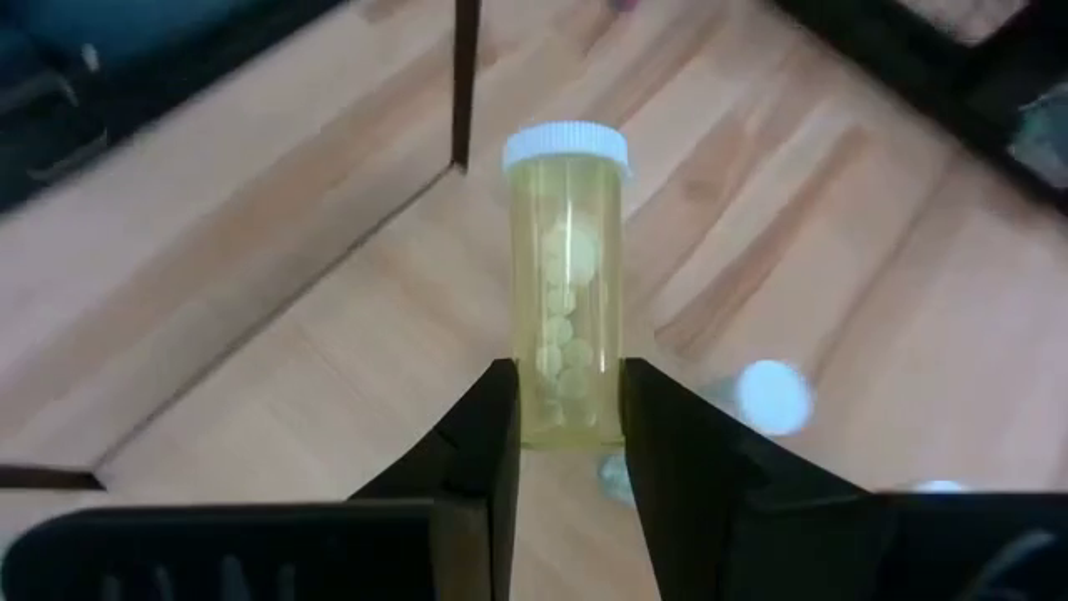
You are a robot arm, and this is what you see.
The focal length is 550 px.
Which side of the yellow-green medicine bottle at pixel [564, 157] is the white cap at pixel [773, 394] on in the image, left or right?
right

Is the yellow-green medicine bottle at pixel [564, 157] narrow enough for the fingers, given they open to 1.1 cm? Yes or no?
no

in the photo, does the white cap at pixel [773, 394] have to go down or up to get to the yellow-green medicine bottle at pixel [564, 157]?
up

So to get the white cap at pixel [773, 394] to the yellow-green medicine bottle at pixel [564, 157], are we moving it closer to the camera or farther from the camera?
closer

